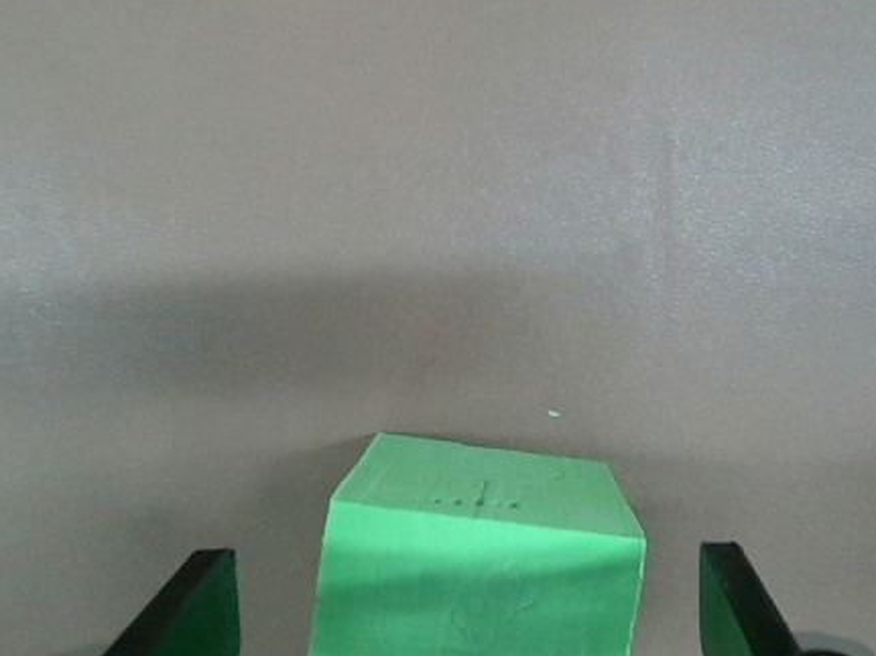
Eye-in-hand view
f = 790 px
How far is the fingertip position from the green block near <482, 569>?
Around 2.0 cm.

